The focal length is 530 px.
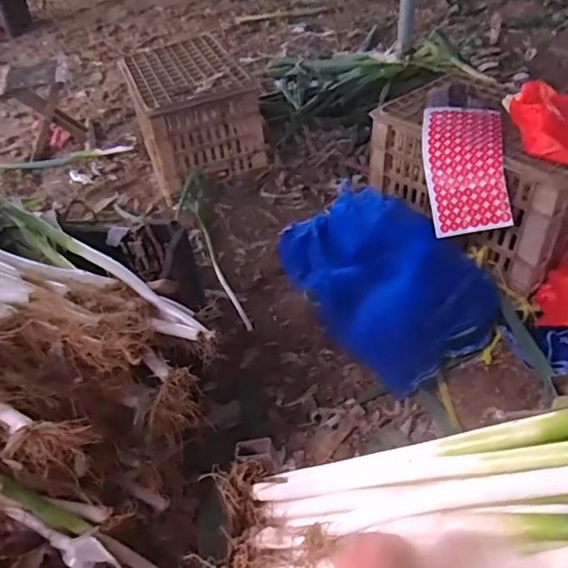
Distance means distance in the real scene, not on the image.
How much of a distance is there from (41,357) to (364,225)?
2.528 ft

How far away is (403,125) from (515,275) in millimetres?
414

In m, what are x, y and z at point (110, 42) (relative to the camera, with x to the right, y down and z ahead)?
(-0.827, -1.148, 2.510)

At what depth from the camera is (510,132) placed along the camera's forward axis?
1.104 meters

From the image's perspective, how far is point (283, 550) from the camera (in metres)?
0.558

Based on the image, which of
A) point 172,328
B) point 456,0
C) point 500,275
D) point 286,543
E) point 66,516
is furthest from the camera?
point 456,0

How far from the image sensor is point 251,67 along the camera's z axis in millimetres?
2152

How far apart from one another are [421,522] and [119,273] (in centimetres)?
59.5

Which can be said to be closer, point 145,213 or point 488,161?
point 488,161

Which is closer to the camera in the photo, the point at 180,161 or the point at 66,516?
the point at 66,516

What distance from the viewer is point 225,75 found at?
150.6 centimetres

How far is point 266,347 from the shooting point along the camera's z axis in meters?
1.116

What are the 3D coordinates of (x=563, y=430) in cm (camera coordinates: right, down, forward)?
(27.5, 14.4, 51.8)

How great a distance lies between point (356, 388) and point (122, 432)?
1.607 ft

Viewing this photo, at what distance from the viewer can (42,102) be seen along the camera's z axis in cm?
182.9

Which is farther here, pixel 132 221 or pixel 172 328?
pixel 132 221

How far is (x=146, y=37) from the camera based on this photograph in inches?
99.88

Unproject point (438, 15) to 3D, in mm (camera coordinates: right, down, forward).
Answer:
(749, -1303, 2558)

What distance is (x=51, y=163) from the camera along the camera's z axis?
181.2 centimetres

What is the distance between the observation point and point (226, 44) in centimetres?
253.7

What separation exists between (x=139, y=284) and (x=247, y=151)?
0.833 meters

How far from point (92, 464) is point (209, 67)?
124.2 cm

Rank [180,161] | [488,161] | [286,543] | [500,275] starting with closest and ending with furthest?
[286,543] < [488,161] < [500,275] < [180,161]
